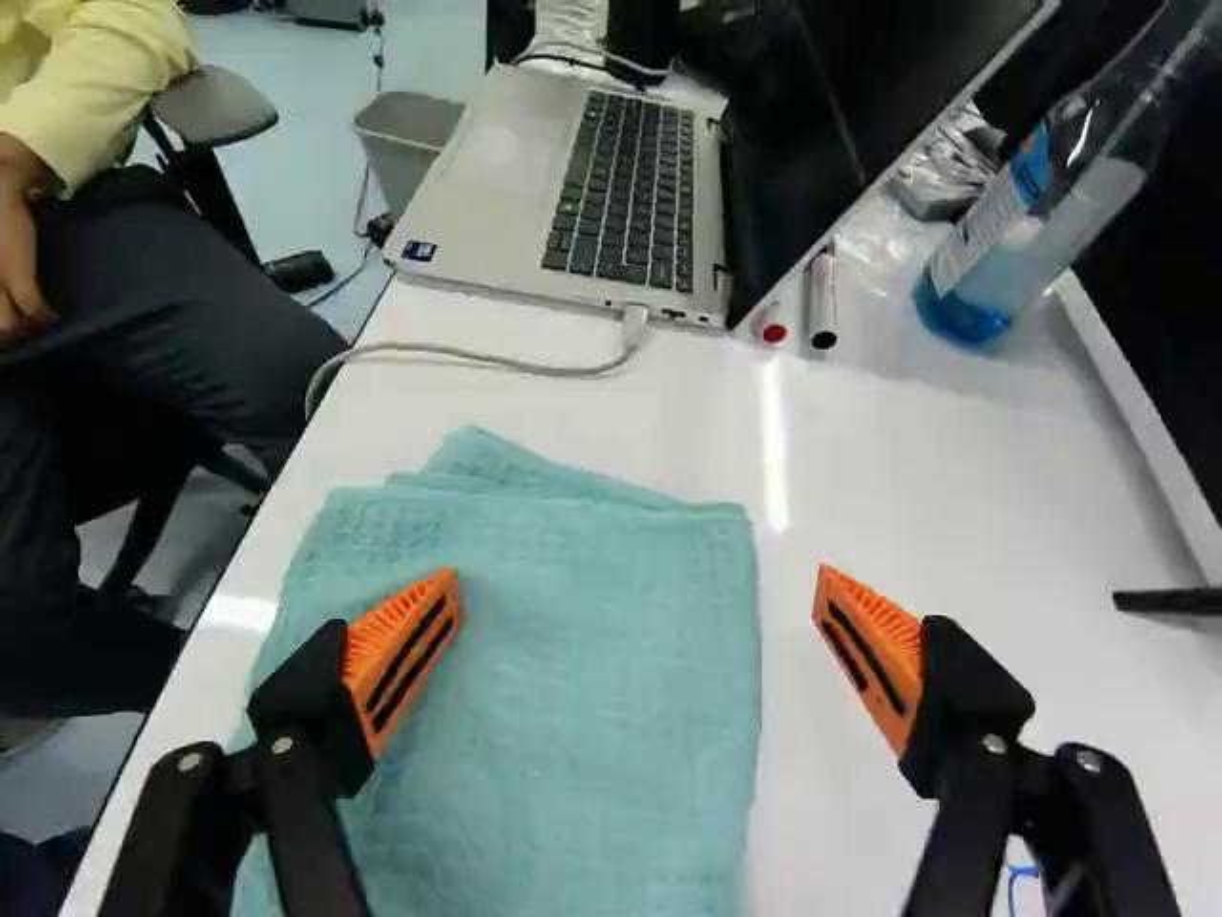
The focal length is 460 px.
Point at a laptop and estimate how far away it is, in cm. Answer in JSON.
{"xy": [579, 191], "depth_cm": 35.4}
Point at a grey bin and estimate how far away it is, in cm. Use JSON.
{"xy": [405, 128], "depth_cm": 117.3}
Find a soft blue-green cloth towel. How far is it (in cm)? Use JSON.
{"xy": [566, 774], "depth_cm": 15.5}
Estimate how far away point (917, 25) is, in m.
0.224
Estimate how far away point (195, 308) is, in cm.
42.5
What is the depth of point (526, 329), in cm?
28.5
